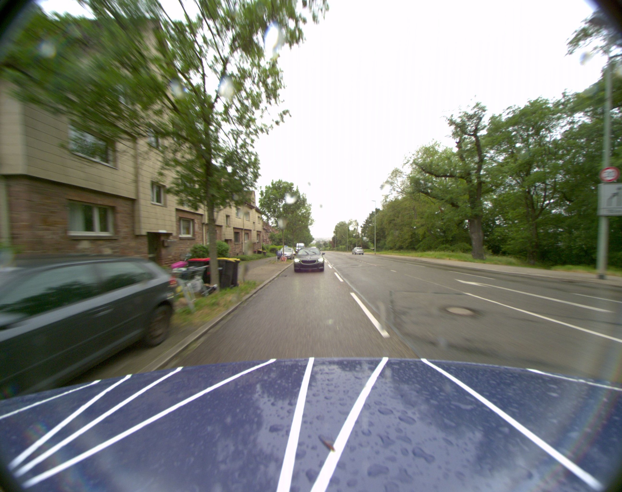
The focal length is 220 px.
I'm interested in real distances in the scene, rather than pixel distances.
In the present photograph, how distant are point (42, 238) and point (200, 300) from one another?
5147 mm

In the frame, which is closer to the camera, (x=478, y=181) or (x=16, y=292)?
(x=16, y=292)

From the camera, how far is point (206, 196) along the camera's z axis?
6289 mm

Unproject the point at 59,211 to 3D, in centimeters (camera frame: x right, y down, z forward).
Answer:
(-797, -116, 689)

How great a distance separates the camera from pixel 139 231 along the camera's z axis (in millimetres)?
9750

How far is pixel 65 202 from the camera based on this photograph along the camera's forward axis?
7066 millimetres

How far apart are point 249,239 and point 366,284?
72.3 ft

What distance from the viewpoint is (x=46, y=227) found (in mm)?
6547

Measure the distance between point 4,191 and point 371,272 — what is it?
1367 centimetres

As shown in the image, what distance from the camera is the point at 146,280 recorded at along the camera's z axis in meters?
3.30

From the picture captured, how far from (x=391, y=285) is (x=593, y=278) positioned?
30.4ft

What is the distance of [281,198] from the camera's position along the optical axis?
20608 millimetres

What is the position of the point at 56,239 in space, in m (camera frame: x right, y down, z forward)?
(-7.95, -0.27, 6.81)

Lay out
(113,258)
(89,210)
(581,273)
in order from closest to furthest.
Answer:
(113,258)
(89,210)
(581,273)

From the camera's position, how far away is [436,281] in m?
8.85

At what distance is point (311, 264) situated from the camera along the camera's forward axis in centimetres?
1290

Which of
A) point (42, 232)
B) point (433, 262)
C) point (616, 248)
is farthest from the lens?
point (616, 248)

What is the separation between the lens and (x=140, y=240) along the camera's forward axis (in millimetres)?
10175

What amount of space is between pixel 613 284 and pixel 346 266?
1182 centimetres

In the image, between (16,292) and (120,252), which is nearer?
(16,292)

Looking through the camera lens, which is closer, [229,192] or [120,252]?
[229,192]

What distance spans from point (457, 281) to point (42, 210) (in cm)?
1430

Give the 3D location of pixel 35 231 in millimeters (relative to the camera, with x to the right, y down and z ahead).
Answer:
(-7979, -476, 6295)
